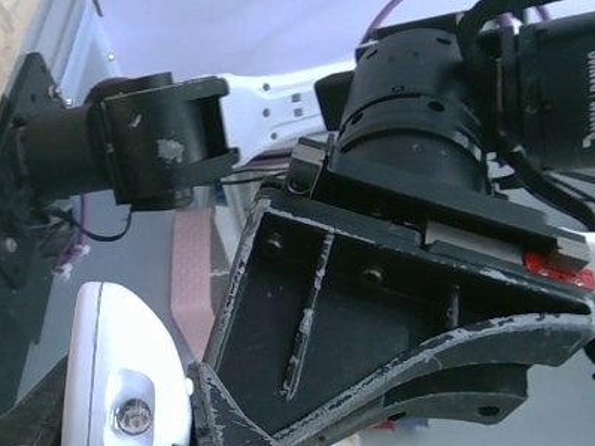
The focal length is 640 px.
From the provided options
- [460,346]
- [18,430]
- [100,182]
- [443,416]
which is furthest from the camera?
[100,182]

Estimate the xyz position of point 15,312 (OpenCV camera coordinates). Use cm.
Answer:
(-18.9, 6.0, 40.3)

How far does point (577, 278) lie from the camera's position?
0.653 feet

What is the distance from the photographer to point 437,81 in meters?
0.256

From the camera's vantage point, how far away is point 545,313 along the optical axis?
0.630 feet

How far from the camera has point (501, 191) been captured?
254mm

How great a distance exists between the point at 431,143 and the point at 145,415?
0.163 m

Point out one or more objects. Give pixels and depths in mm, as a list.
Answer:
- small LED (128, 419): 89 mm

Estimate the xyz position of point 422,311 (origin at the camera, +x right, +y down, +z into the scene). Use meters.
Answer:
(0.035, 0.026, 0.193)

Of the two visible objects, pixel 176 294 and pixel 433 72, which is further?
pixel 176 294

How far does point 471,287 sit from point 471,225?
1.9cm

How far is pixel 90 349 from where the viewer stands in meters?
0.090

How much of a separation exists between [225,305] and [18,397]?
28.8 centimetres

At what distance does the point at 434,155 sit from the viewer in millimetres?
225

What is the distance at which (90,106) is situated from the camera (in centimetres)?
42.0

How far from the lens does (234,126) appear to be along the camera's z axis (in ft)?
1.441

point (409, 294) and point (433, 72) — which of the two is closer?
point (409, 294)

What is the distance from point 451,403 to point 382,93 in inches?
4.50
